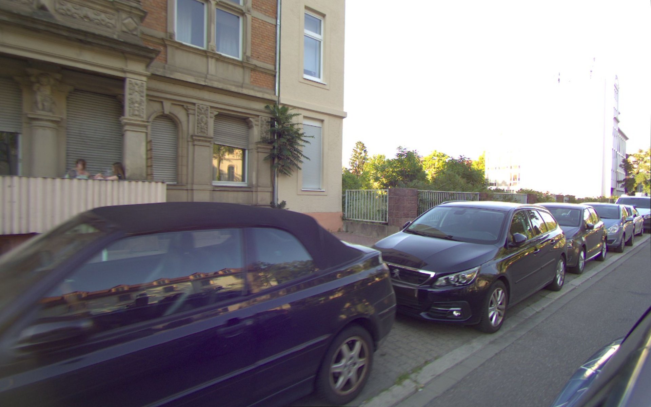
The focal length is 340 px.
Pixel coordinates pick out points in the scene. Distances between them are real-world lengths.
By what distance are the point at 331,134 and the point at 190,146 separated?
5.11m

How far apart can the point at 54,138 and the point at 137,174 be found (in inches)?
73.4

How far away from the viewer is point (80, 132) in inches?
317

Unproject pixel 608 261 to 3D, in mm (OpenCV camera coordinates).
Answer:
(7083, 1472, 8306)

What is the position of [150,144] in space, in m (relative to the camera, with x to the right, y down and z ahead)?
(-4.57, -1.41, 9.01)

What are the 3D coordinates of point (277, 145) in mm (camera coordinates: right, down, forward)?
(-1387, -1665, 10728)

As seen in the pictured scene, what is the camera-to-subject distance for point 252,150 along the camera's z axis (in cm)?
1058

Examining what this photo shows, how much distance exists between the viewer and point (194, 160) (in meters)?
9.29

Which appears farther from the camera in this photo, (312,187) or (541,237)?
(312,187)

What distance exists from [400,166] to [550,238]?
28318mm

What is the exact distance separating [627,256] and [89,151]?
14.3 meters

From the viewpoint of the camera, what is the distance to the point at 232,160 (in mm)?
10944

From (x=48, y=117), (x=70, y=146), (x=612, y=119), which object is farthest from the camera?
(x=612, y=119)

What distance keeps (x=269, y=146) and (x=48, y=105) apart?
17.9ft

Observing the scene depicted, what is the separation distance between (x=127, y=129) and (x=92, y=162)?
5.74ft

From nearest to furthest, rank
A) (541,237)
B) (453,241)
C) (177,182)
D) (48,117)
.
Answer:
(453,241)
(541,237)
(48,117)
(177,182)

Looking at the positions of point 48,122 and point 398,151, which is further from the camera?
point 398,151

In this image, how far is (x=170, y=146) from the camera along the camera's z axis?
931 centimetres

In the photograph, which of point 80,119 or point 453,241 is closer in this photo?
point 453,241

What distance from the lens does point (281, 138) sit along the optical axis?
33.5ft

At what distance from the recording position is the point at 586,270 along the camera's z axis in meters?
7.31

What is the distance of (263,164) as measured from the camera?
10637 millimetres

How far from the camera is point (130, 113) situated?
24.2ft
